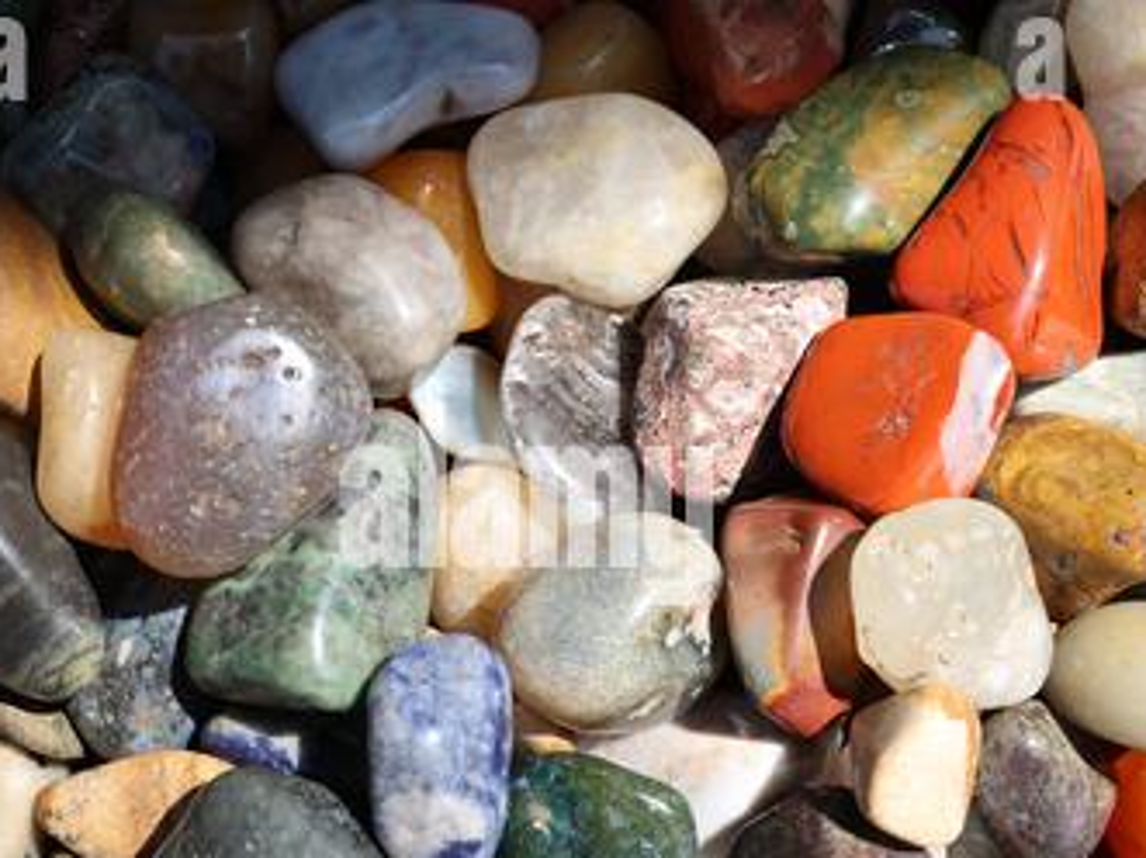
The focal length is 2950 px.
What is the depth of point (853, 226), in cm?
25.3
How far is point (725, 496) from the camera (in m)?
0.258
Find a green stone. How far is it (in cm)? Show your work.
Location: (330, 586)
Edges: (233, 700), (434, 454)
Size in the image = √((434 - 233)² + (700 - 454)²) = 318 px
True size ≈ 2.7 cm
Depth = focal length × true size / size in the image = 2950 × 2.7 / 318 = 25.0 cm
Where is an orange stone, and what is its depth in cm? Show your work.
Location: (1019, 240)
Edges: (1019, 375), (1043, 98)
Size in the image = √((1043 - 1019)² + (375 - 98)²) = 278 px
True size ≈ 2.4 cm
Depth = focal length × true size / size in the image = 2950 × 2.4 / 278 = 25.5 cm
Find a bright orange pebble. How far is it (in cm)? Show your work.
Location: (898, 409)
Edges: (787, 448), (1012, 371)
Size in the image = √((1012 - 787)² + (448 - 371)²) = 238 px
True size ≈ 2.0 cm
Depth = focal length × true size / size in the image = 2950 × 2.0 / 238 = 24.8 cm
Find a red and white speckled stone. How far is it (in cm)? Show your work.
Location: (721, 375)
Edges: (656, 472), (784, 281)
Size in the image = √((784 - 656)² + (472 - 281)²) = 230 px
True size ≈ 2.0 cm
Depth = focal length × true size / size in the image = 2950 × 2.0 / 230 = 25.7 cm
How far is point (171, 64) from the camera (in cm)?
26.8
